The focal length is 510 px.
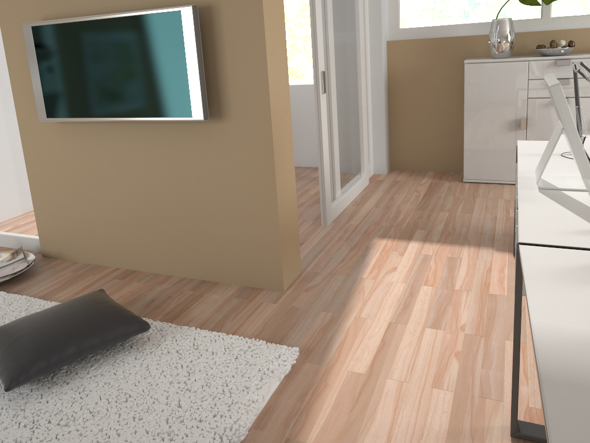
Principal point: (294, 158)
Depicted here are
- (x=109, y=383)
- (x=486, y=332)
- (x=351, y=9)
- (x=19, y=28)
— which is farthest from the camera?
(x=351, y=9)

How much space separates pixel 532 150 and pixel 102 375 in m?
2.34

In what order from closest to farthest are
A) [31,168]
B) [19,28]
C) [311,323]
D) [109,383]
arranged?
[109,383] → [311,323] → [19,28] → [31,168]

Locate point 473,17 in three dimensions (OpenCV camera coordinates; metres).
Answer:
(1.66, -1.32, 4.73)

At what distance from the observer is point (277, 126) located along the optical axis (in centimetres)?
265

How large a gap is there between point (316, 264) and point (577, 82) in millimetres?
1735

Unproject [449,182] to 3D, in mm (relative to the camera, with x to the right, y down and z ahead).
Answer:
(1422, 219, 4662)

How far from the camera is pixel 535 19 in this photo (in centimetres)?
451

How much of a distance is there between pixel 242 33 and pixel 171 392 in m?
1.65

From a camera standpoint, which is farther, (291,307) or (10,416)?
(291,307)

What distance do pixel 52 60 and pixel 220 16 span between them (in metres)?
1.08

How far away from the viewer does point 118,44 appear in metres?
2.70

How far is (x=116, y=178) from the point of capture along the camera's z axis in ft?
10.1

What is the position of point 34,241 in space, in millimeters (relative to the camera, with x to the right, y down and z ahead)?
(-1857, 592, 3613)

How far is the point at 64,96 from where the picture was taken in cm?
294

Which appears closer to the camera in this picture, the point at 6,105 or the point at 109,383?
the point at 109,383

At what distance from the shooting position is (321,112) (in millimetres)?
3553

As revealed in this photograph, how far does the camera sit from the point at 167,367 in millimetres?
2126

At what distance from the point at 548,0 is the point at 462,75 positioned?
0.94 metres

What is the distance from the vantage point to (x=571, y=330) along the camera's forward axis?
1.06 meters

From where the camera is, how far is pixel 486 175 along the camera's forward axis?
4.53 metres

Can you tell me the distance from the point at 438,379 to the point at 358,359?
0.34 meters

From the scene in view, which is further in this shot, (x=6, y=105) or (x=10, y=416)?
(x=6, y=105)
